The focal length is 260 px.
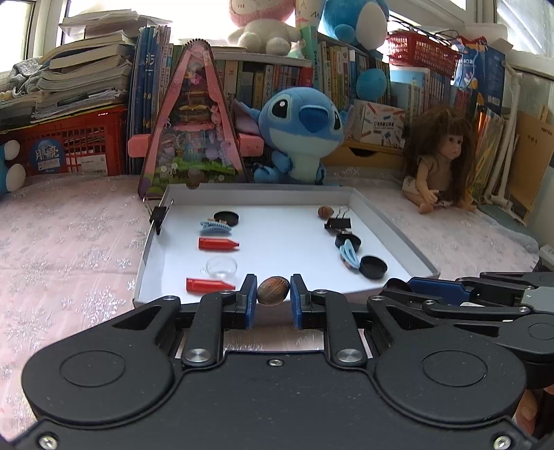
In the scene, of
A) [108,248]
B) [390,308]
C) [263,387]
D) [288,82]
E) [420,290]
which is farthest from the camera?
[288,82]

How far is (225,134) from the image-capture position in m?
0.36

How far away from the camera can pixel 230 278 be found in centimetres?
25.0

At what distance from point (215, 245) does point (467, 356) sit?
0.862 feet

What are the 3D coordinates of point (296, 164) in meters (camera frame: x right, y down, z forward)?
(0.034, -0.086, 0.414)

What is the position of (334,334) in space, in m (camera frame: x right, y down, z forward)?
(0.018, 0.035, 0.070)

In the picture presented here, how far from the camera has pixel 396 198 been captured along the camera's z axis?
0.50m

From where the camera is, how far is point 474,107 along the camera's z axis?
540 mm

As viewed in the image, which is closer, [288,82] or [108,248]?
[108,248]

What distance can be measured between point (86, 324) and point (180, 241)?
14.8 centimetres

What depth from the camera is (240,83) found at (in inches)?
18.31

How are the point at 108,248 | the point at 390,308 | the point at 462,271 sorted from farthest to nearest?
the point at 462,271 > the point at 108,248 > the point at 390,308

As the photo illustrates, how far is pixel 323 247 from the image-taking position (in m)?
0.32

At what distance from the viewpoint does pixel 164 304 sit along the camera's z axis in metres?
0.09

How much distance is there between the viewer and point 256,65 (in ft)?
1.49

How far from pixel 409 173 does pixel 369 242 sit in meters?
0.30

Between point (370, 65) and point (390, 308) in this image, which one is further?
point (370, 65)

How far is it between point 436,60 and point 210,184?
2.153ft

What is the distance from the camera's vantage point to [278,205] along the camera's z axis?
401 millimetres

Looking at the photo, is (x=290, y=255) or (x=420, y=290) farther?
(x=290, y=255)

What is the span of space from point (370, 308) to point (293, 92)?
0.37 m

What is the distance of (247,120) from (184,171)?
0.14 metres

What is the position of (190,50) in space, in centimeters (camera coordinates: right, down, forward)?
(-11.5, -22.9, 28.6)
